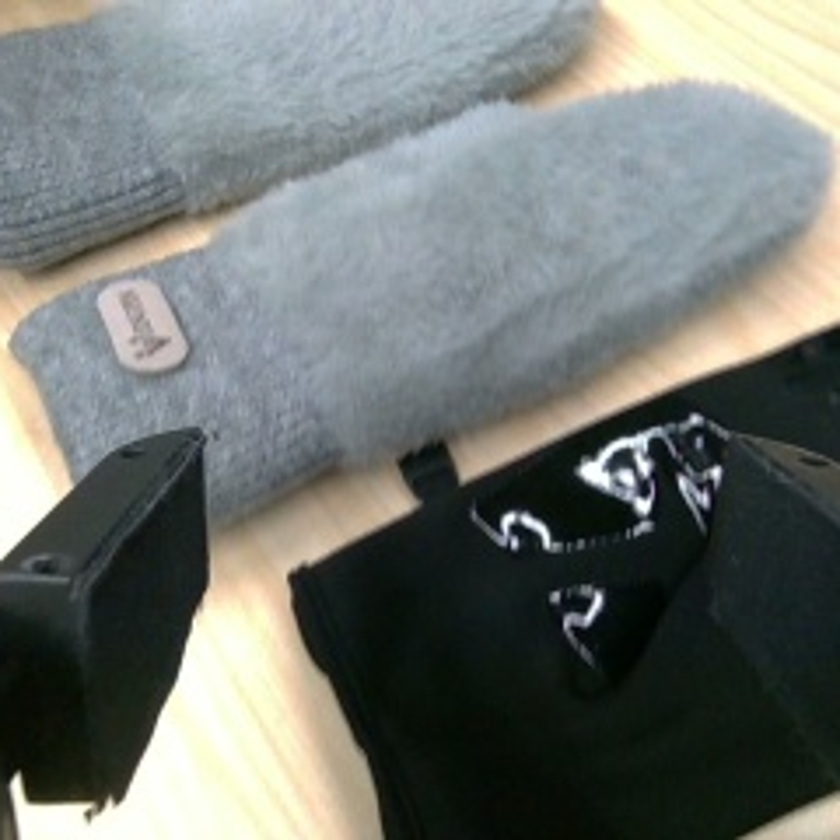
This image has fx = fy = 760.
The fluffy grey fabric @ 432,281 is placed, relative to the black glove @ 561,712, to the left in this shot.
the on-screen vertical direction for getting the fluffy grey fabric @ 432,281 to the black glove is down
